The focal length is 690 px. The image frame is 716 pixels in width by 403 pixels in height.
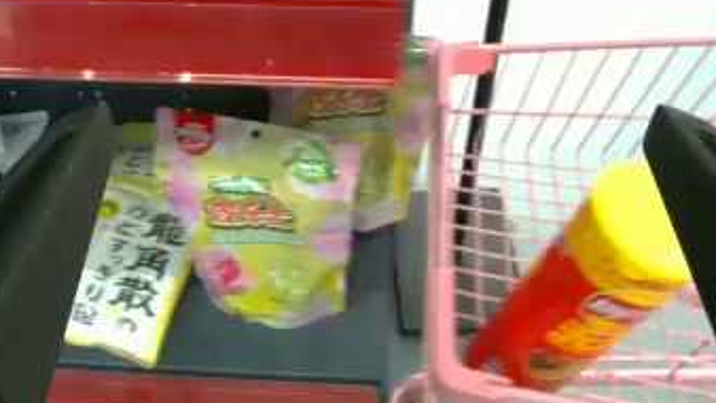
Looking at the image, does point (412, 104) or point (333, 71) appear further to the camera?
point (412, 104)

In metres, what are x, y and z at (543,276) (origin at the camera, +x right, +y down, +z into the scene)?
(0.104, 0.042, 0.410)

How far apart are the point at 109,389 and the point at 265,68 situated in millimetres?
429

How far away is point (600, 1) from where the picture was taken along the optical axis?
1929mm

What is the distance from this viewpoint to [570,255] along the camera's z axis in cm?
37.9

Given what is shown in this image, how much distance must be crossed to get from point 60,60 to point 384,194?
1.326ft

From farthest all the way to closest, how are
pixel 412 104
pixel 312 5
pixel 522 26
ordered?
pixel 522 26 → pixel 412 104 → pixel 312 5

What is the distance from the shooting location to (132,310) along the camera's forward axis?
0.628 m

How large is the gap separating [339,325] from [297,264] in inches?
3.65

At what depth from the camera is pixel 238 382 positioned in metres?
0.615

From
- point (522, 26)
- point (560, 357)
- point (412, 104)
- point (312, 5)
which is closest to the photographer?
point (312, 5)

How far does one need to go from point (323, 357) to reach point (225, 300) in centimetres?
10.1

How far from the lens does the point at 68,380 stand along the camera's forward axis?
619 millimetres

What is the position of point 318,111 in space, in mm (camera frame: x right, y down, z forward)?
(-39, -83, 639)

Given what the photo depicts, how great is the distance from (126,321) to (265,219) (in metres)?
0.174

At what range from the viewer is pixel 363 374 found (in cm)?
62.4

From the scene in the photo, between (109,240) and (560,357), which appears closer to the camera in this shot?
(560,357)

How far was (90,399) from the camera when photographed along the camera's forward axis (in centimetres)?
62.7

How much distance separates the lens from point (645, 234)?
0.346 metres

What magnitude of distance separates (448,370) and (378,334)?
25.6cm

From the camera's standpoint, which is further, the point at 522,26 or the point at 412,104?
the point at 522,26

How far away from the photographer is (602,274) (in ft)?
1.187

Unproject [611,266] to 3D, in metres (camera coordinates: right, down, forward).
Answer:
(0.124, 0.031, 0.356)
